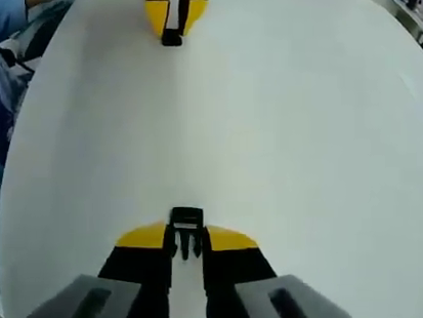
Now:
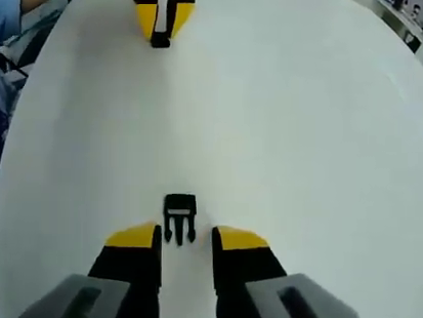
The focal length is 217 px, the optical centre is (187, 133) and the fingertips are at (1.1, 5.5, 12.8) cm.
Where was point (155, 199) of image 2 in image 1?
[163, 201]
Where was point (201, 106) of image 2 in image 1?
[212, 109]
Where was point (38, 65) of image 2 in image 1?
[45, 60]
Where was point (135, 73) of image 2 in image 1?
[144, 72]
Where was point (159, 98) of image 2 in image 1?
[168, 100]
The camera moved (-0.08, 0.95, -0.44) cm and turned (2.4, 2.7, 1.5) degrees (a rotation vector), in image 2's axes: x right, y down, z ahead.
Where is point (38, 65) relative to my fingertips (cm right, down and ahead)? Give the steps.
Same point in image 1: (45, 60)
Lens distortion: too large to triangulate
Depth ≈ 20.0 cm
Right of the camera ≈ -17.3 cm
Down from the camera ≈ -7.9 cm
From the fingertips = (right, down, depth) - fingertips = (-17.3, -7.9, 20.0) - (1.1, 5.5, 12.8) = (-18.4, -13.4, 7.2) cm
Between the fingers? no
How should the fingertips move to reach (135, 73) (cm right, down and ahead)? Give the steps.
Same point in image 1: (144, 72)
Lens distortion: small
Without the rotation = (144, 72) rotated by (-2.4, -2.7, -1.5) degrees = (132, 82)
Parallax in y = 82 - 73 = 9 px, too small to triangulate
Depth ≈ 19.7 cm
Right of the camera ≈ -4.9 cm
Down from the camera ≈ -5.7 cm
From the fingertips = (right, down, depth) - fingertips = (-4.9, -5.7, 19.7) - (1.1, 5.5, 12.8) = (-6.0, -11.2, 6.9) cm
Between the fingers? no
